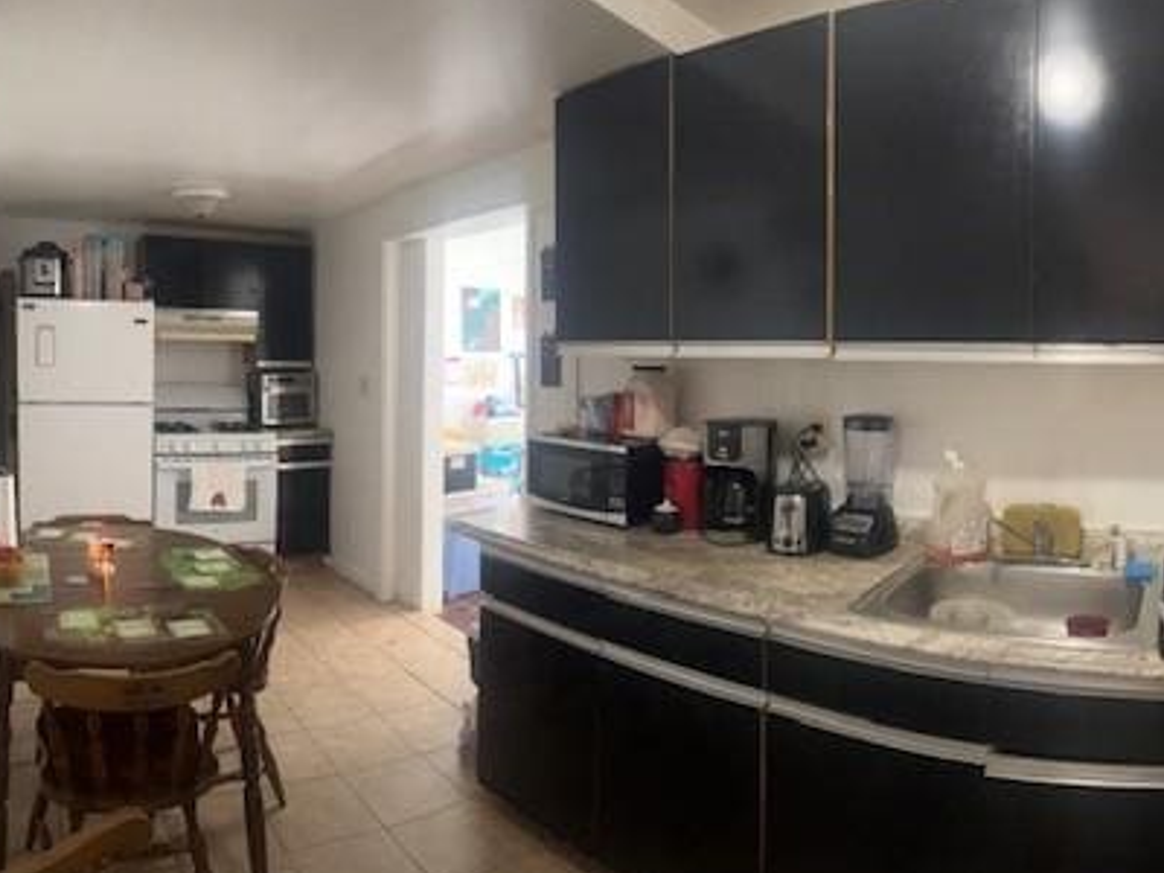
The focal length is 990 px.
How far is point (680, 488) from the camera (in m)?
2.48
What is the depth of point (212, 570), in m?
2.61
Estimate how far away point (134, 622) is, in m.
2.10
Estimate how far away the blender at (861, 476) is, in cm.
232.0
